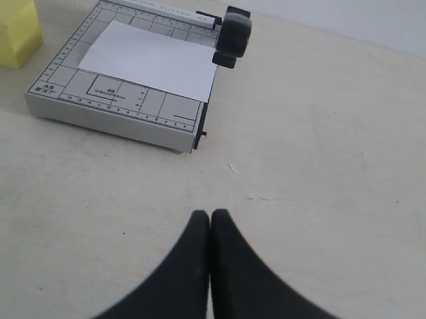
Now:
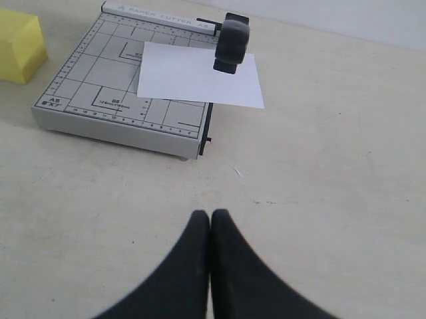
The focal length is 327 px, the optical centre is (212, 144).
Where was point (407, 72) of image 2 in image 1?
[403, 76]
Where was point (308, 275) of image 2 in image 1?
[297, 272]
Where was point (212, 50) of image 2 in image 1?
[211, 44]
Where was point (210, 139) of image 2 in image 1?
[205, 134]
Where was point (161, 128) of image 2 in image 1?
[156, 120]
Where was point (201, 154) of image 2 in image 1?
[195, 148]
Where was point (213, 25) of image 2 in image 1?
[213, 19]
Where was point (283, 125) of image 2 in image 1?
[278, 122]
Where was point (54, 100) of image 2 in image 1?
[48, 86]
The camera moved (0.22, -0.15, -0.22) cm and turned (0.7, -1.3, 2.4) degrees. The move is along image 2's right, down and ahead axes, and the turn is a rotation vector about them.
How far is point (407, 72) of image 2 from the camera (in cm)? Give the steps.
In image 1: (403, 76)
Lens distortion: small
Corrected for the turn = (403, 76) rotated by (-0.7, 1.3, -2.4) degrees = (410, 71)
Shift in x = 410 − 407 = 3 px, too small to triangulate
Estimated depth ≈ 56.4 cm
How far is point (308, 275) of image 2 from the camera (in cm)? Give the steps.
In image 1: (297, 272)
Lens distortion: small
Corrected for the turn = (297, 272) rotated by (-0.7, 1.3, -2.4) degrees = (311, 274)
Shift in x = 311 − 308 = 3 px, too small to triangulate
Estimated depth ≈ 30.5 cm
